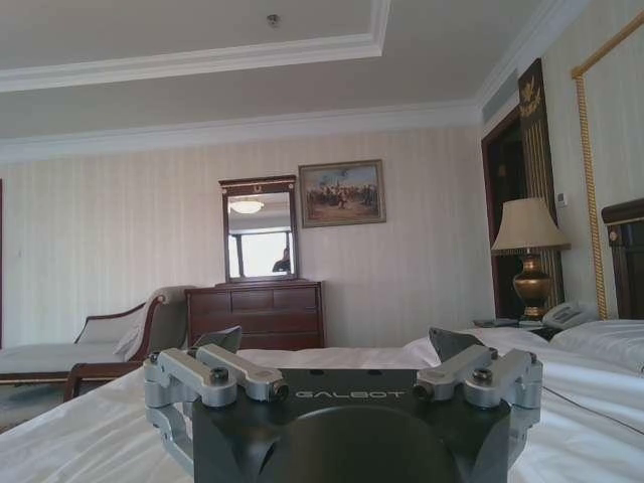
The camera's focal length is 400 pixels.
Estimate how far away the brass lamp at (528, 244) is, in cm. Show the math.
True span ≈ 56.6 cm
Edge pixels: (508, 201), (550, 289)
Apparent span = sqrt((550 - 508)^2 + (289 - 201)^2) = 98 px
Depth = focal length * true span / apparent span = 400 * 56.6 / 98 = 231.0 cm
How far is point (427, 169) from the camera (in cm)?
368.3
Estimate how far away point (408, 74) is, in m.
3.119
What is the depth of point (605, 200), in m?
1.962
